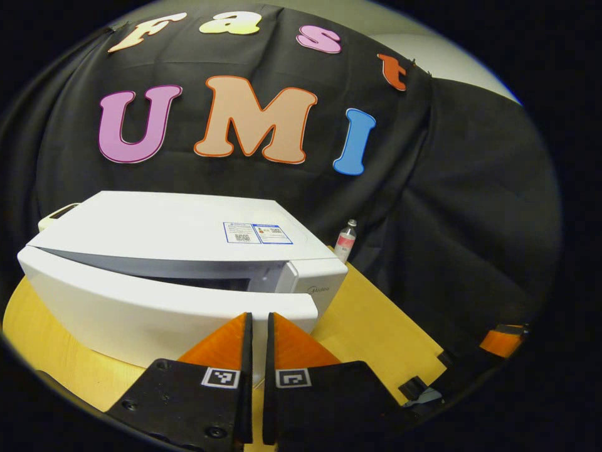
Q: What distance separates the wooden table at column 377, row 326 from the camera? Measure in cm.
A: About 43.0 cm
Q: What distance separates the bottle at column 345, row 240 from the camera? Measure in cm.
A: About 63.0 cm
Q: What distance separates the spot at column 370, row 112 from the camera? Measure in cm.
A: About 65.7 cm
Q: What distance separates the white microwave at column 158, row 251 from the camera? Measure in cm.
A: About 16.2 cm
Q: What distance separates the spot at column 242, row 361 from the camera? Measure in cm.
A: About 7.2 cm
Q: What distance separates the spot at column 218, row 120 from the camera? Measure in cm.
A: About 49.3 cm
